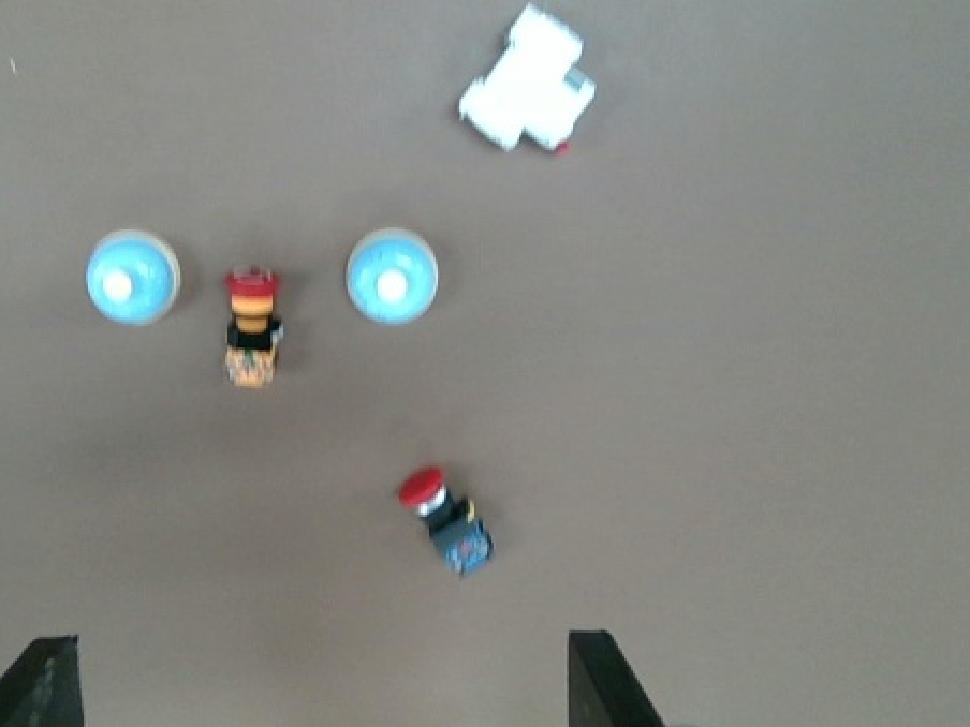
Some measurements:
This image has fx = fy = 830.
the white blocky breaker est. width: 6 cm
the white blocky breaker range from camera: 52 cm
